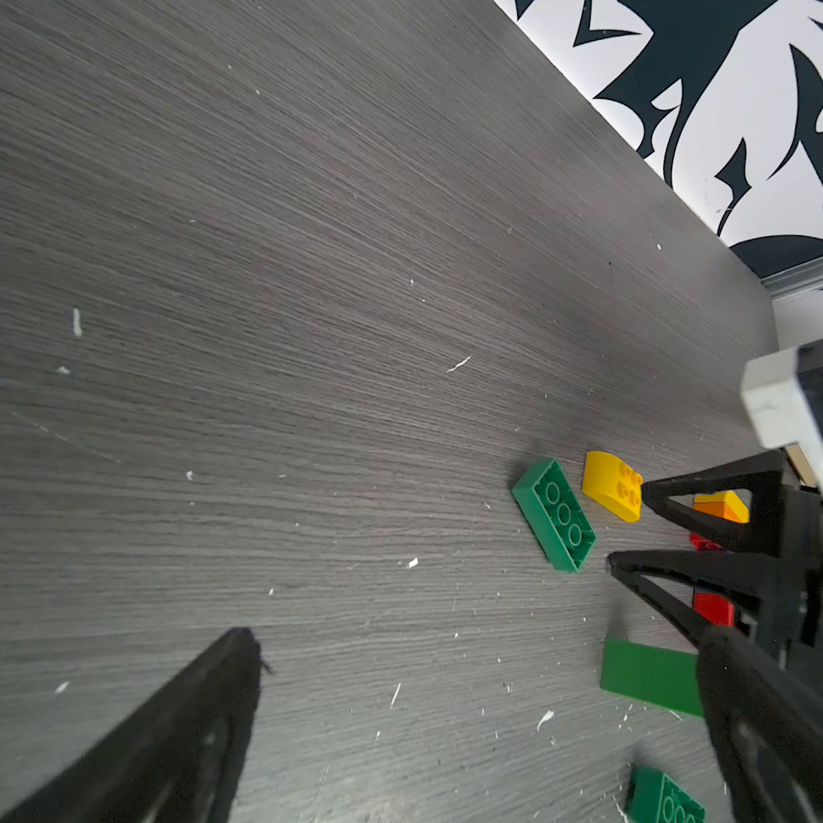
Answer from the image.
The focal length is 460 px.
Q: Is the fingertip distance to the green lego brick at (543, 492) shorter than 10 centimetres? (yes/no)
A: no
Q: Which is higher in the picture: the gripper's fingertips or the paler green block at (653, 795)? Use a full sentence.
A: In the picture, the gripper's fingertips appear higher than the paler green block at (653, 795).
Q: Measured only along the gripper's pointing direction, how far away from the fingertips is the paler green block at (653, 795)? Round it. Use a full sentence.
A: The approach depth from the fingertips to the paler green block at (653, 795) is about 4 inches.
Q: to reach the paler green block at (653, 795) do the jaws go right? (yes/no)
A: yes
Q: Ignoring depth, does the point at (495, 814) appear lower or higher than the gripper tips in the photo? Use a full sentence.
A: In the photo, the point at (495, 814) appears lower than the gripper tips.
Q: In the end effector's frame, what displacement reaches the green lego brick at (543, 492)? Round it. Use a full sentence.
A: Move the gripper 2 inches to the right, 4 inches down and 7 inches forward.
